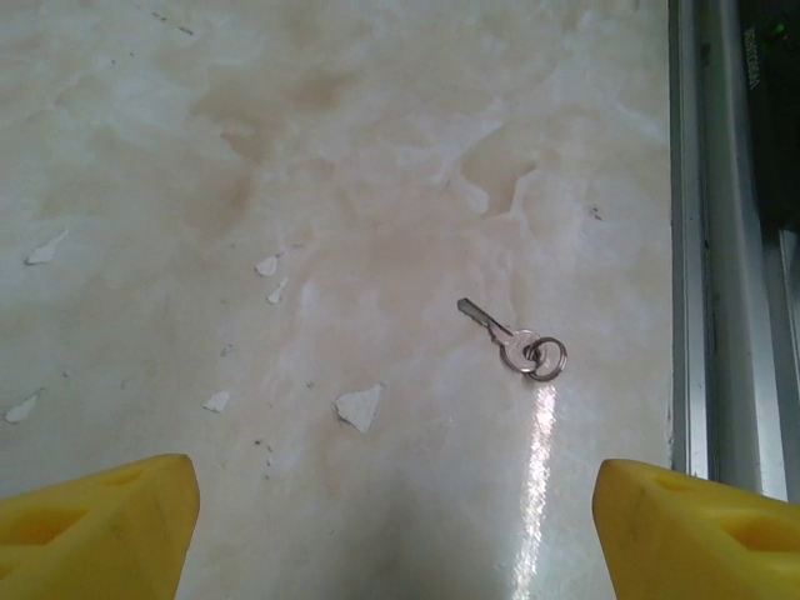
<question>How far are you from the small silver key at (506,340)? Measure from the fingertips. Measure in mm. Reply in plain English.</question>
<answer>Distance from the fingertips to the small silver key at (506,340): 84 mm.</answer>
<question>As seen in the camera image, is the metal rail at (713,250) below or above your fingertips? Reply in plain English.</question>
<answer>In the camera image, the metal rail at (713,250) is above the fingertips.</answer>
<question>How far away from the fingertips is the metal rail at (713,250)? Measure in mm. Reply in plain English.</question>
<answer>From the end effector fingertips to the metal rail at (713,250) it is 171 mm.</answer>
